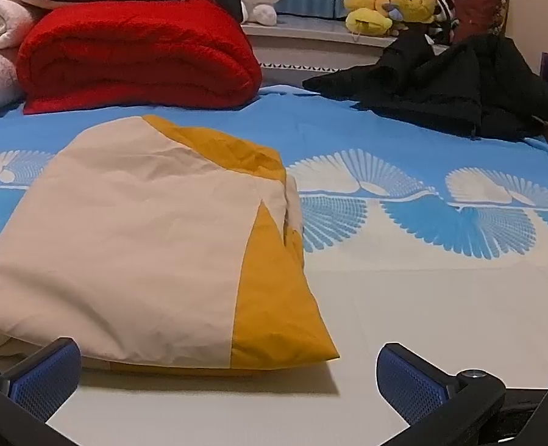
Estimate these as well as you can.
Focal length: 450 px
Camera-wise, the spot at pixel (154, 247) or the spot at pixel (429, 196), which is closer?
the spot at pixel (154, 247)
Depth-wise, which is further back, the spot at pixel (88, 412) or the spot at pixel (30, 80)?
the spot at pixel (30, 80)
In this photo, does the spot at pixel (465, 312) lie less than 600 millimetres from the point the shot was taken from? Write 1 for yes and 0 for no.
1
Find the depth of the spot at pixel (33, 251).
around 367 millimetres
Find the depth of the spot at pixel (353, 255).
around 555 millimetres
